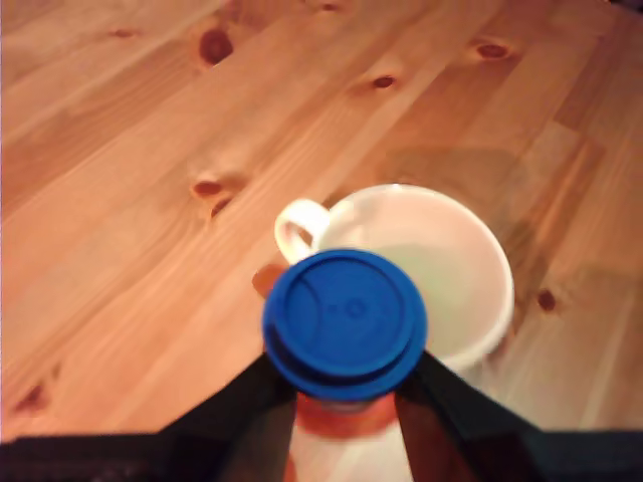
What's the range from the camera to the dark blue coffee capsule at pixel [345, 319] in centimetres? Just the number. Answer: 9.1
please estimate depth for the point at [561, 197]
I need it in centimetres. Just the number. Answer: 31.4
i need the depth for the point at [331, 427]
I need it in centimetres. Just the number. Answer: 22.6
